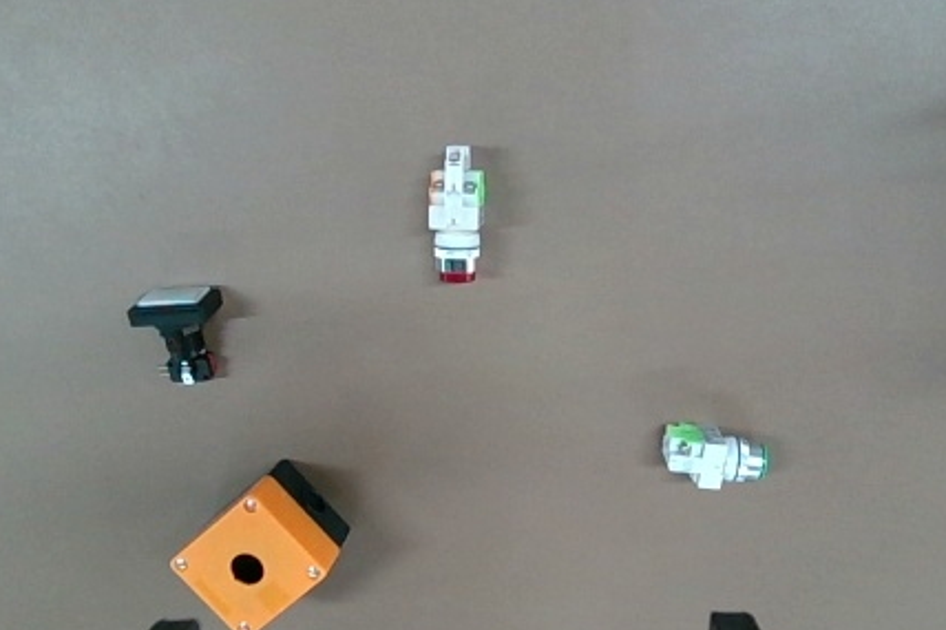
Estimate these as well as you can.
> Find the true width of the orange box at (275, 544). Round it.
0.10 meters
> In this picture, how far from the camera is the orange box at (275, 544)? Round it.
0.54 meters
